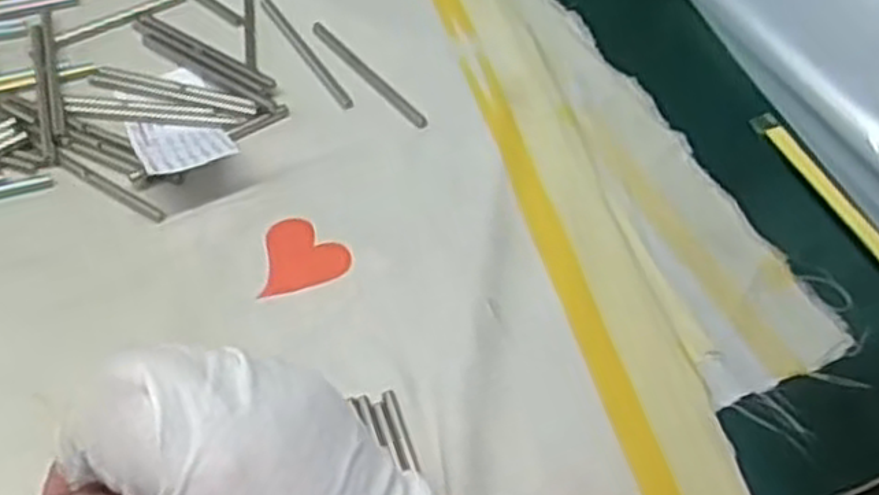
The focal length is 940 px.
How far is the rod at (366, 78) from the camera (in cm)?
52.6
